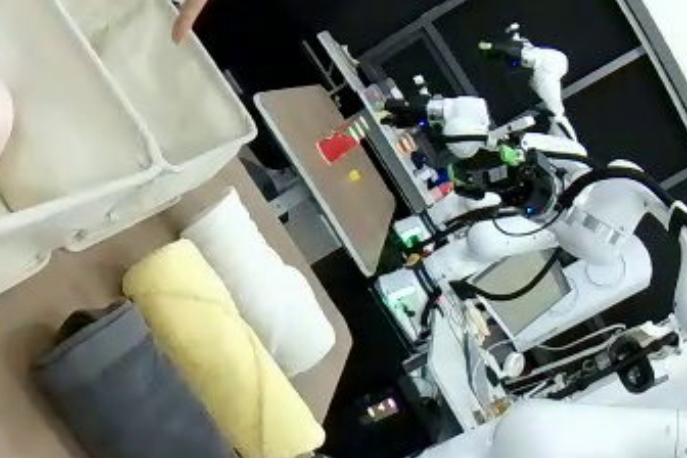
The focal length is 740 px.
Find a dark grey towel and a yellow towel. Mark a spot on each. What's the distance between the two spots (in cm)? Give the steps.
Dark grey towel: pixel (123, 397), depth ≈ 47.0 cm
Yellow towel: pixel (254, 403), depth ≈ 63.1 cm
Offset in the image plane ≈ 8.4 cm
Depth offset = 63.1 − 47.0 = 16.1 cm
Distance = √(offset in the image plane² + depth offset²) = √(8.4² + 16.1²) = 18.2 cm
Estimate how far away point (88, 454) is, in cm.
49.1
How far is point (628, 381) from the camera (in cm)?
190.7
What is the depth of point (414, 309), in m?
2.124
